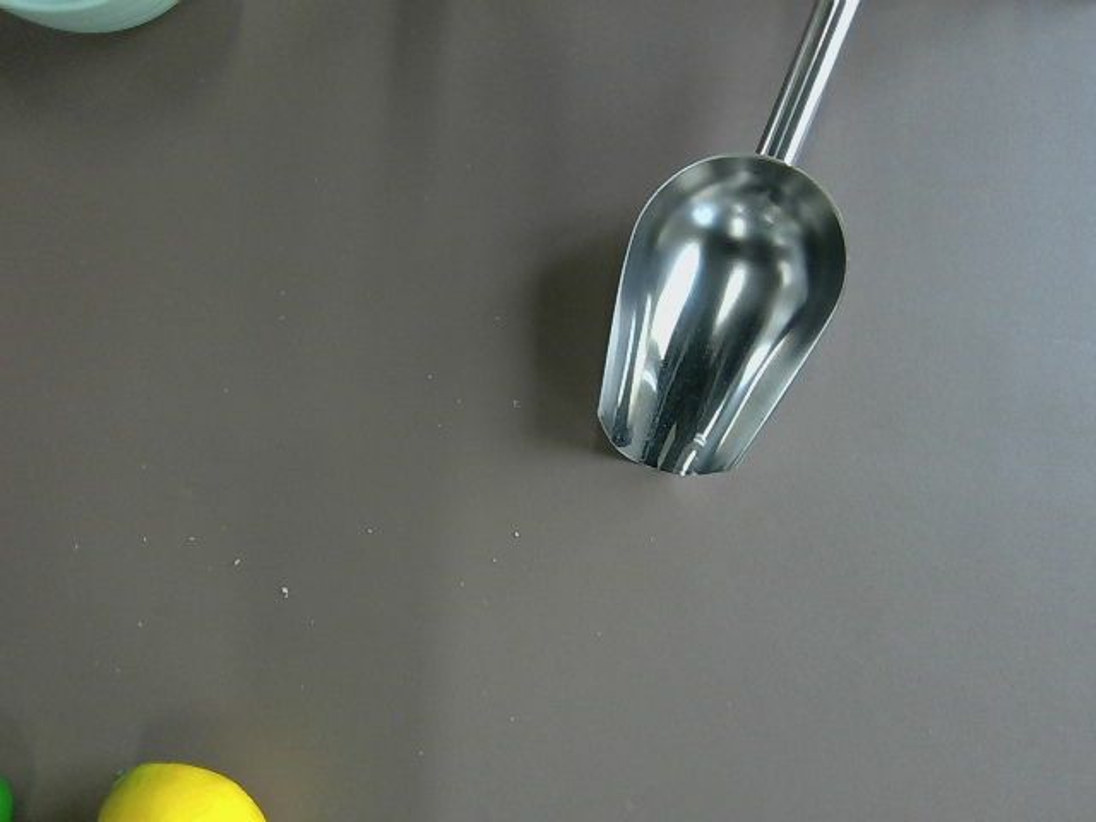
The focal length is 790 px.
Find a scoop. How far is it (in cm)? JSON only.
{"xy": [732, 274], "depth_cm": 37.9}
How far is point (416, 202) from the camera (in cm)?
39.5
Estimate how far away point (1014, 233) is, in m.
0.401
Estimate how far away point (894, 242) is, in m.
0.400
